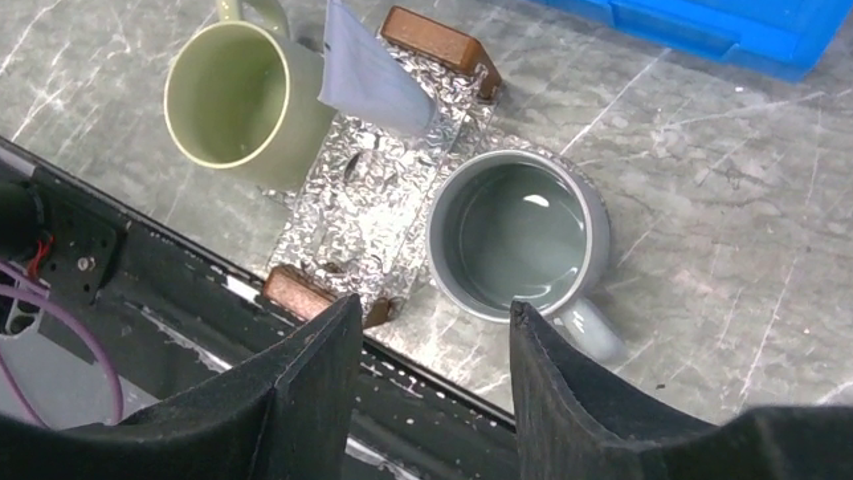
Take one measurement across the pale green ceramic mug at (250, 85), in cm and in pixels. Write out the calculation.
Real size ~ 10.3 cm
Edge pixels: (181, 49), (328, 126)
Apparent size = sqrt((328 - 181)**2 + (126 - 49)**2) = 166 px
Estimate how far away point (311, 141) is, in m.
0.365
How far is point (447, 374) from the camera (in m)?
0.399
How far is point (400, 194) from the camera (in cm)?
34.1
